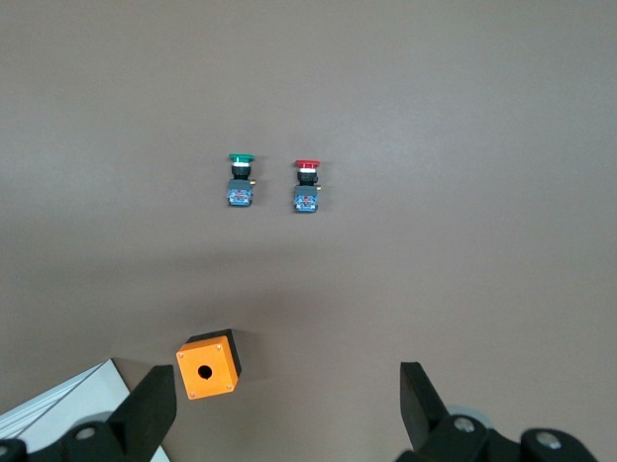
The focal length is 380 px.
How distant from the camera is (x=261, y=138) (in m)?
0.596

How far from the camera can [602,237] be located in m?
0.600

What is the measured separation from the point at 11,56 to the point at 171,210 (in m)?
0.336

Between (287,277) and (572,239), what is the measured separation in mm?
461

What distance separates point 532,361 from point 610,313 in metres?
0.148

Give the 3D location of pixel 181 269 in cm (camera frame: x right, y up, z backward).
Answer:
(-20.7, -6.3, -62.6)

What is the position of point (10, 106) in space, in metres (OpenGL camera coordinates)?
(-0.467, 0.196, -0.600)

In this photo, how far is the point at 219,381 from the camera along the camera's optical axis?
583mm

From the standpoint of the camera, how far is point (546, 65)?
1.866 ft

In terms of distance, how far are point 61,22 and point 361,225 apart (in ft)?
1.820

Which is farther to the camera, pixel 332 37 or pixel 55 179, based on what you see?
pixel 55 179

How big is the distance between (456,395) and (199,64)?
2.225 ft

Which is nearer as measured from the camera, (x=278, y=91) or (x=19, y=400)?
(x=278, y=91)

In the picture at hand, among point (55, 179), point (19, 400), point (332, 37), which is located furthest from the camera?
point (19, 400)

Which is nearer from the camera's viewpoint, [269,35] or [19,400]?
[269,35]

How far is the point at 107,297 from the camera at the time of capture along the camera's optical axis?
63.5 cm

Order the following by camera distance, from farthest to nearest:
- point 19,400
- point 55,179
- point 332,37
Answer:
point 19,400, point 55,179, point 332,37

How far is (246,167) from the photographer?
1.897 feet

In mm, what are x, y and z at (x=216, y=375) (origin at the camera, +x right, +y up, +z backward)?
(-140, -220, -583)

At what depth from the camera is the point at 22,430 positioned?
45.5 cm

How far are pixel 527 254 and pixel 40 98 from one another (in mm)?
809

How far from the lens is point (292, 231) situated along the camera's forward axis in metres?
0.614

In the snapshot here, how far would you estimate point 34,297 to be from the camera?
63.8 centimetres
